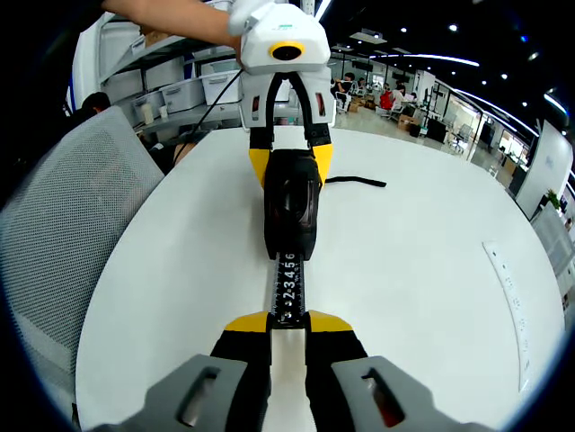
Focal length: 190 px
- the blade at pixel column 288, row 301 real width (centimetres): 2
